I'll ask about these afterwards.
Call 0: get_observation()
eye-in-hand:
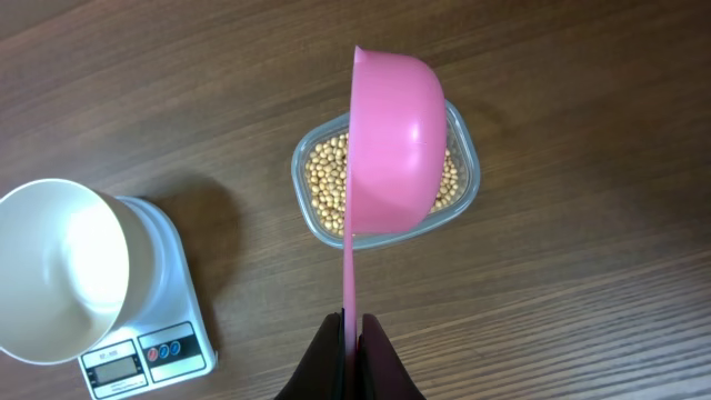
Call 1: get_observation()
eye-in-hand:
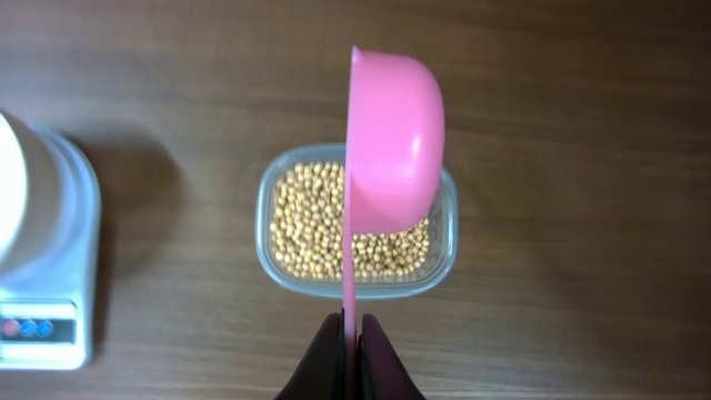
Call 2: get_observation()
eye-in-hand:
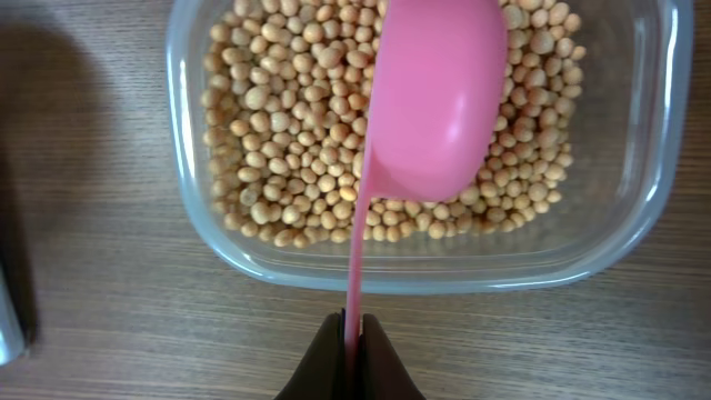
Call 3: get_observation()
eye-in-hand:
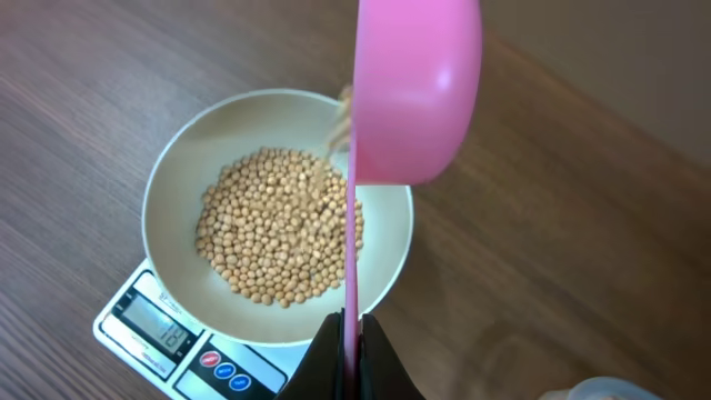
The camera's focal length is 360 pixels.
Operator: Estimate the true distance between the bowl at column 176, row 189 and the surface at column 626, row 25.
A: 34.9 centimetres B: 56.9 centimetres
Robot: B
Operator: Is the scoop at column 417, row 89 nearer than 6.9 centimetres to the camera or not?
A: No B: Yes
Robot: A
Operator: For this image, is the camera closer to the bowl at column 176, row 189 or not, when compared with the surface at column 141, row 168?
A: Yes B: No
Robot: A
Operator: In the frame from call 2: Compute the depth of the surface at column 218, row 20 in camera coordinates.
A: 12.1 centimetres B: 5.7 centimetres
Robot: A
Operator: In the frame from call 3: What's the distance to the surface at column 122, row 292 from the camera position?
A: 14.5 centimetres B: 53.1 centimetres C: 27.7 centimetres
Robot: C
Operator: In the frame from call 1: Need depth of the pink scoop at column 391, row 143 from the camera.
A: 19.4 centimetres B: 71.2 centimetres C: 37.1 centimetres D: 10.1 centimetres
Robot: D
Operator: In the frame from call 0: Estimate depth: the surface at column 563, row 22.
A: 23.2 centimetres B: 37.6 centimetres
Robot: B
